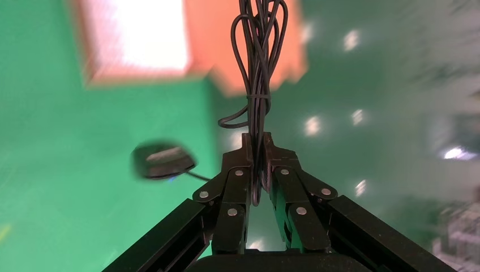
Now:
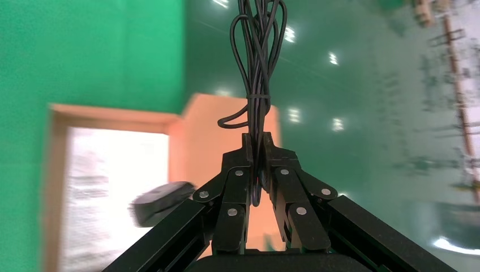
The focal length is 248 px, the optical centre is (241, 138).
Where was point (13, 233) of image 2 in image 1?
[57, 48]
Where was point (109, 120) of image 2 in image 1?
out of view
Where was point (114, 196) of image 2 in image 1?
[138, 30]
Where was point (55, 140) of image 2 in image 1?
out of view
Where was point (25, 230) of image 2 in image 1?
[66, 48]
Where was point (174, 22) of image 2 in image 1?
out of view
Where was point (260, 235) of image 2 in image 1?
[282, 78]
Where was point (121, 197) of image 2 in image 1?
[145, 32]
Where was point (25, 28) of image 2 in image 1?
out of view
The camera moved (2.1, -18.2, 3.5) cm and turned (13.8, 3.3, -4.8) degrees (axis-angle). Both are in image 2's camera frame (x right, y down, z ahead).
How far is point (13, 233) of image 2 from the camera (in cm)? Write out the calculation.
Same point in image 1: (57, 48)
Lens distortion: small
With the camera's turn undone = (57, 48) rotated by (-13.8, -3.3, 4.8) degrees = (52, 94)
Parallax in y = 94 − 233 = -139 px
Pixels from centre = 94 − 138 = -44 px
Depth = (focal length × move down − pixels from centre × move ahead) / parallax = (248 × (-18.2) − (-44) × 3.5) / (-139) = (-4513.6 − (-154)) / (-139) = -4359.6 / (-139) = 31.4 cm
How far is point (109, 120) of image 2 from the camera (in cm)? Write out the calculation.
Same point in image 1: out of view, so can't triangulate
Depth ≈ 39.5 cm
